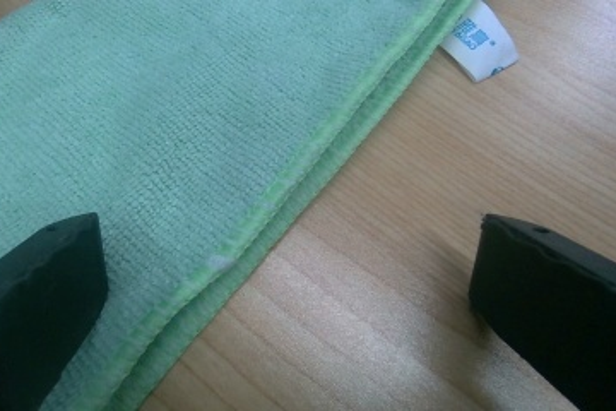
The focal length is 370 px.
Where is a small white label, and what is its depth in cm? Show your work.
Location: (479, 45)
Edge pixels: (460, 21), (504, 69)
Span in pixels = sqrt((504 - 460)^2 + (69 - 21)^2) = 65 px
Real span: about 2.3 cm
Distance = focal length * real span / span in pixels = 370 * 2.3 / 65 = 13.1 cm
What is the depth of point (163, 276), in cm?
8.3
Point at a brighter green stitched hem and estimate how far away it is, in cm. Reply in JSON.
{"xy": [163, 334], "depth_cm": 8.1}
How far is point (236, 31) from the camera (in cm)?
12.3
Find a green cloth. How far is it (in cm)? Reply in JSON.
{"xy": [170, 115], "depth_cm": 10.0}
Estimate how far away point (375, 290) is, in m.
0.096
